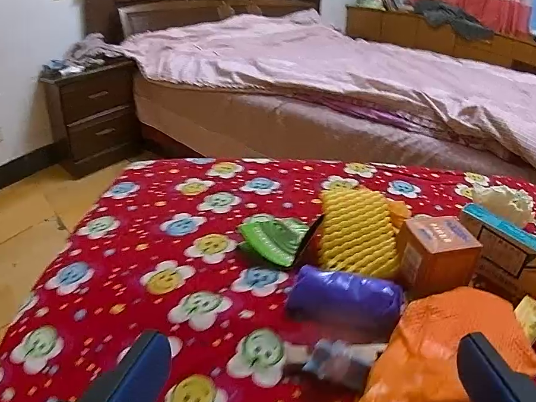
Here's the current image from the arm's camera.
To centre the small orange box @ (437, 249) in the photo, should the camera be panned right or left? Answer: right
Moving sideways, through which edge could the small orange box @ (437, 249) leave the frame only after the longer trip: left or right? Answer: left
